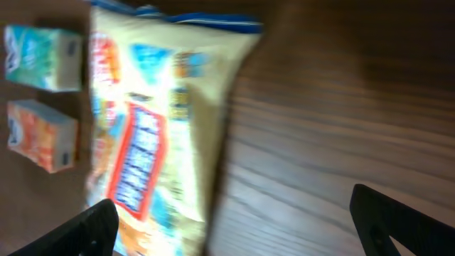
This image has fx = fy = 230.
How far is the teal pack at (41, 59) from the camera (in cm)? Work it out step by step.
True span ≈ 5.0 cm
Edges: (39, 87), (45, 29)
Span in the image = √((45 - 39)² + (87 - 29)²) = 58 px
Distance = focal length × true span / span in the image = 230 × 5.0 / 58 = 19.8 cm
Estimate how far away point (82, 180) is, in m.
0.249
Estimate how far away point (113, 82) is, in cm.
16.9
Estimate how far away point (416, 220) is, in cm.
6.6
